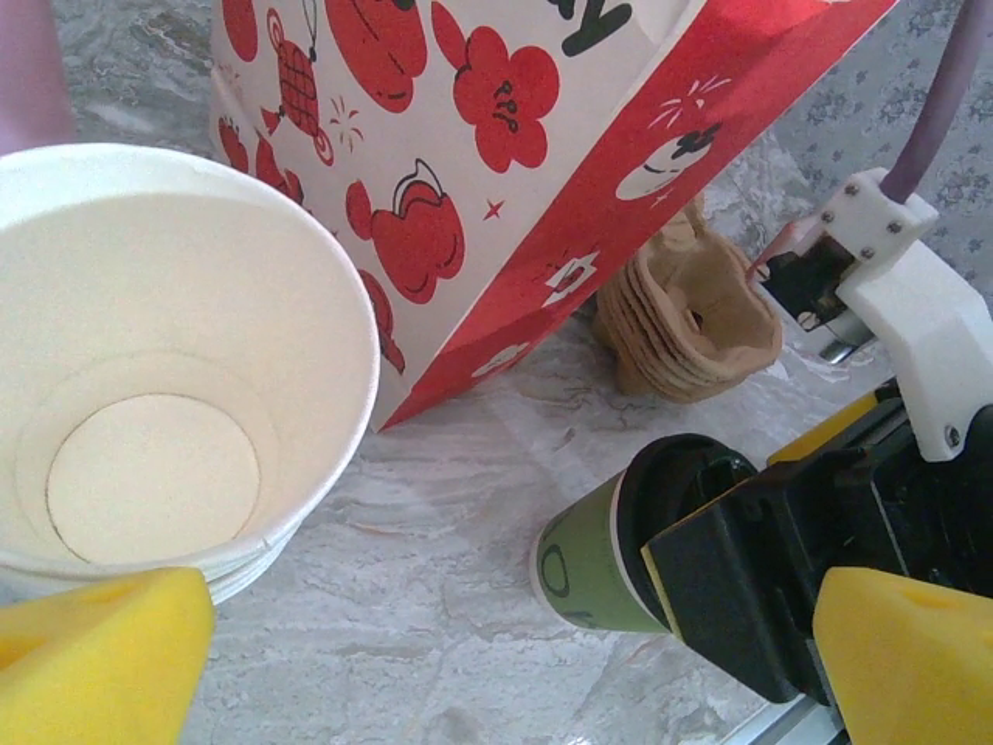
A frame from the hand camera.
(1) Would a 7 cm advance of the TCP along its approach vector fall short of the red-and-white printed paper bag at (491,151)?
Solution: Yes
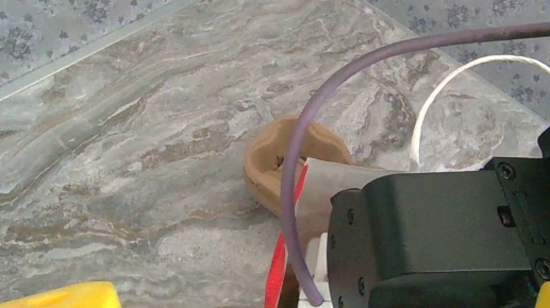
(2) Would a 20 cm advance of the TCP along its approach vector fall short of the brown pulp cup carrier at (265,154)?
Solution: Yes
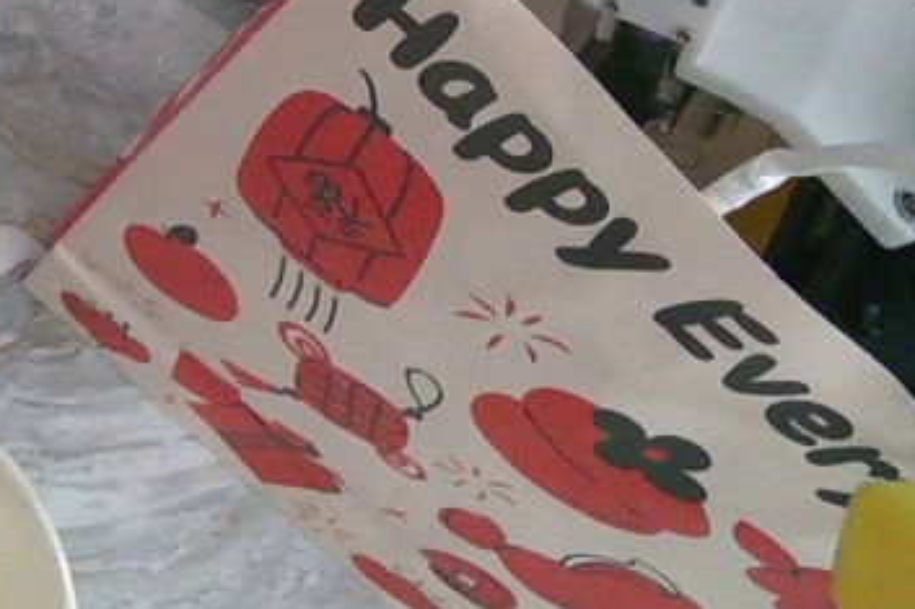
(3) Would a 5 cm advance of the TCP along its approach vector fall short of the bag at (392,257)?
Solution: Yes
